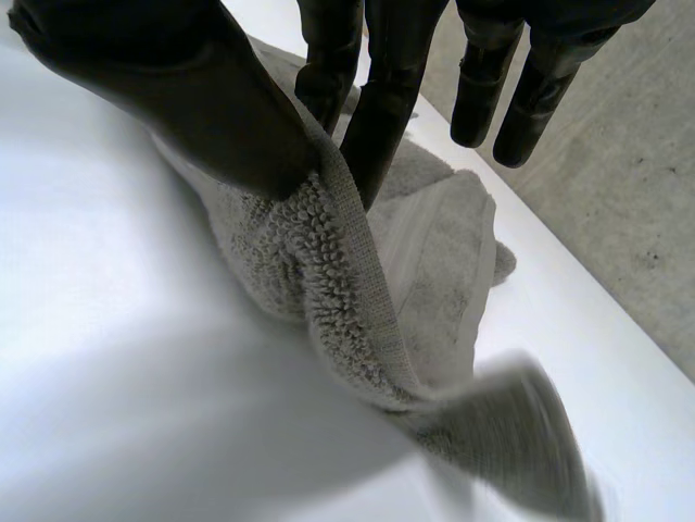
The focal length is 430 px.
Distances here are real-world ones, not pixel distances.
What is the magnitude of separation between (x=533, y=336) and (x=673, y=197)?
30.3 centimetres

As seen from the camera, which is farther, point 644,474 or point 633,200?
point 633,200

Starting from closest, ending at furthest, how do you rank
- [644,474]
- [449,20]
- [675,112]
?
[644,474]
[675,112]
[449,20]

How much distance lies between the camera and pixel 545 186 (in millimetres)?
675

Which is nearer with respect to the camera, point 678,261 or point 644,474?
point 644,474

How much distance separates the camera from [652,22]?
0.570 meters

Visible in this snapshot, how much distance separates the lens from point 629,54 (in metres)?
0.588

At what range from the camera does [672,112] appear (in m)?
0.559

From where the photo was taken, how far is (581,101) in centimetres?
63.3

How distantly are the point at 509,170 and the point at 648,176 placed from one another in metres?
0.196

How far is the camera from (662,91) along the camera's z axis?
0.565m

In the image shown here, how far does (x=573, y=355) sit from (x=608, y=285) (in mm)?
206

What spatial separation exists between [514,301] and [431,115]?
16.07 inches

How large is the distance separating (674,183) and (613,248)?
0.367 ft

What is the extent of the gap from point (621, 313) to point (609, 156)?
225 millimetres

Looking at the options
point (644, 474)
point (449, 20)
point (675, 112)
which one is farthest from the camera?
point (449, 20)

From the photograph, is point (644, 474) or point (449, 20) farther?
point (449, 20)

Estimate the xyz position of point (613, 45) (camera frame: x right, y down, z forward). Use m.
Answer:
(0.383, -0.302, 0.602)

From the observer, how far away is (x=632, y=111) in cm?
58.9

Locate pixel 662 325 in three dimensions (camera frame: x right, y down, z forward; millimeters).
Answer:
(436, 93, 578)

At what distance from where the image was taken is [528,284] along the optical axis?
52.3 centimetres

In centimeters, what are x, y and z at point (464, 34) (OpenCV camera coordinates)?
(21.5, -39.8, 75.9)

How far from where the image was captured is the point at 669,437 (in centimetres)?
45.4
